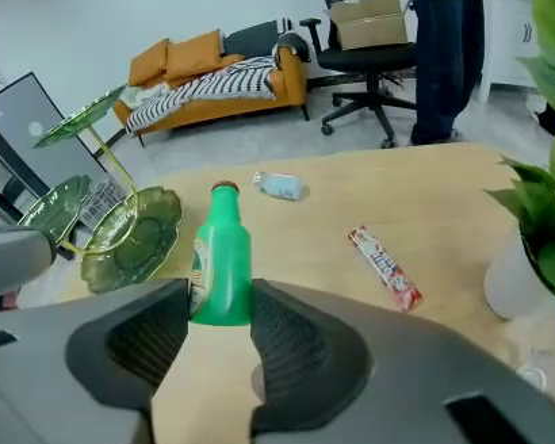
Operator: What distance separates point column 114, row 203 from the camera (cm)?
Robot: ~113.3 centimetres
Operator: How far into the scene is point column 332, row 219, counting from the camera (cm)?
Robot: ~31.8 centimetres
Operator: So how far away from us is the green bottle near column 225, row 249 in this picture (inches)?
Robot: ~4.4 inches
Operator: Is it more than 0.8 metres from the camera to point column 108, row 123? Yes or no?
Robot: Yes
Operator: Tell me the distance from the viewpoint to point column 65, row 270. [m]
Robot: ~0.920 metres
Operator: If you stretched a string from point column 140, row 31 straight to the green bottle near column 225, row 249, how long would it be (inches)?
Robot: ~96.9 inches
